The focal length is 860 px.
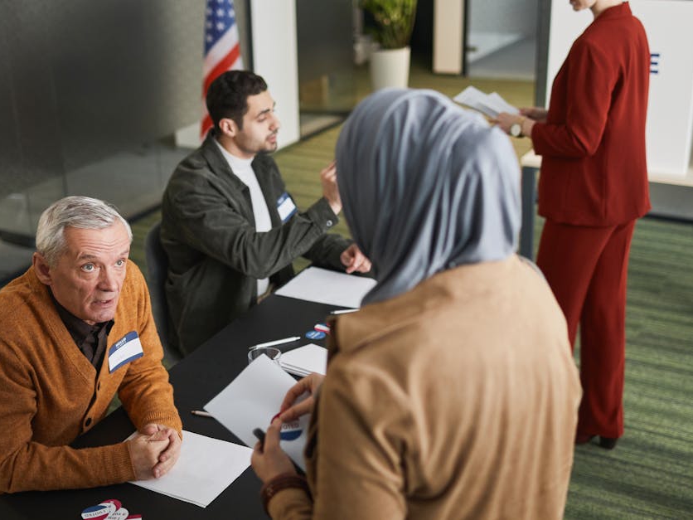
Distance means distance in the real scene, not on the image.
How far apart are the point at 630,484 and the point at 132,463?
1.91 m

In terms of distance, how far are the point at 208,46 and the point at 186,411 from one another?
3.57 m

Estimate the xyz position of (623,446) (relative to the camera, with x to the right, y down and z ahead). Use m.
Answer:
(1.03, 0.69, 3.20)

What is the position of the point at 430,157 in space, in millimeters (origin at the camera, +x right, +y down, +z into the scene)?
(100, -121, 1025)

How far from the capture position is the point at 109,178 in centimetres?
525

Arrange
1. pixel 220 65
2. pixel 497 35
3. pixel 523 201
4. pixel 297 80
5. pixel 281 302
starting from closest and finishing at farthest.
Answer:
pixel 281 302, pixel 523 201, pixel 220 65, pixel 297 80, pixel 497 35

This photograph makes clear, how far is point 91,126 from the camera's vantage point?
4.90 meters

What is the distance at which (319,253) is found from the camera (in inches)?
112

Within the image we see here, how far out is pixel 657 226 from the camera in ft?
17.4

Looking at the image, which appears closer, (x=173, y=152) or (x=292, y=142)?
(x=173, y=152)

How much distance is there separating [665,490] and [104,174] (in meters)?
3.63

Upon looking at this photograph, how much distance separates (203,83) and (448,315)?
15.3 feet

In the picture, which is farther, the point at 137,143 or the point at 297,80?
the point at 297,80

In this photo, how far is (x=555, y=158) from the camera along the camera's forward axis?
2933mm

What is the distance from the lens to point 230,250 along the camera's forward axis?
2581mm

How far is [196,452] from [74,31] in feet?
11.2

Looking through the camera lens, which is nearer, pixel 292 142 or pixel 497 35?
pixel 292 142

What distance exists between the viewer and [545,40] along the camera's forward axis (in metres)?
4.66

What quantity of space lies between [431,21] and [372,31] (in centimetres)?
214

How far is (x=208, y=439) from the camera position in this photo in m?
1.91

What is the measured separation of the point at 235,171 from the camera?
286 centimetres

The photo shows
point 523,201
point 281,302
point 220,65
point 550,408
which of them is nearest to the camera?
point 550,408

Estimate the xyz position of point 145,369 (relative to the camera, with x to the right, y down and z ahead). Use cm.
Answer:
(-48, 26, 207)
